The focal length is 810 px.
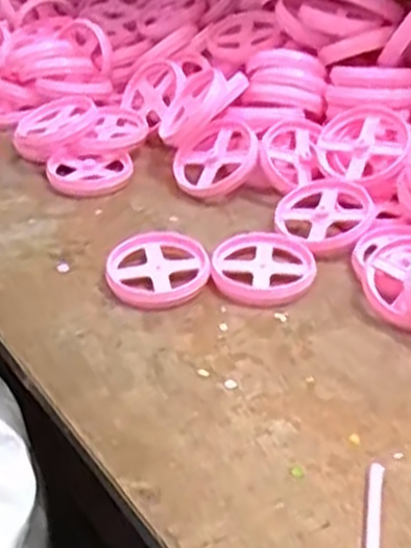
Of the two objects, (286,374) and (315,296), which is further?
(315,296)

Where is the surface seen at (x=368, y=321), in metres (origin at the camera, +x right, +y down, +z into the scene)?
(0.097, 0.029, 0.486)

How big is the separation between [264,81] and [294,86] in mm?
24

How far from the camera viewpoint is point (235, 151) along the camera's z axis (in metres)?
0.611

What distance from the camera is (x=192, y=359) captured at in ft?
1.497

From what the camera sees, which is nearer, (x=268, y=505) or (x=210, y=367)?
(x=268, y=505)

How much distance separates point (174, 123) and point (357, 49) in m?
0.152

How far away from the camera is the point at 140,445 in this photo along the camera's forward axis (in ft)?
1.317

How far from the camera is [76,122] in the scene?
65.3 cm

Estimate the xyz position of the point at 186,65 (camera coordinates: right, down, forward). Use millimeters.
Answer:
(-17, -175, 707)

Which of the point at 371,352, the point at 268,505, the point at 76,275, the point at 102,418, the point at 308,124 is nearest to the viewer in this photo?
the point at 268,505

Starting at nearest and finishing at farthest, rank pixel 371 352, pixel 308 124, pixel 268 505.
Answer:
pixel 268 505 → pixel 371 352 → pixel 308 124

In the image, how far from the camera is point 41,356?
467 mm

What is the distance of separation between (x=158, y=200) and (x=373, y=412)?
0.251 metres

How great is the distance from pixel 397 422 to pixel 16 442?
0.215 meters

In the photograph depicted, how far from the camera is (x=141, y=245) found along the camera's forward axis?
20.94 inches

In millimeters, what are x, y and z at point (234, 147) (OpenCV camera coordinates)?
(21, -94, 621)

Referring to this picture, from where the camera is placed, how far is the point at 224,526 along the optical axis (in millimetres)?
362

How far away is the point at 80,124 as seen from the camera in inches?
25.61

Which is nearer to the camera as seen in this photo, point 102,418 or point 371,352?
point 102,418

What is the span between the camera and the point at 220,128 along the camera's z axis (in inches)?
24.42

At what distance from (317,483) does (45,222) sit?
29.4cm

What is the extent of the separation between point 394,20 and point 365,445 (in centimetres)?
37.6
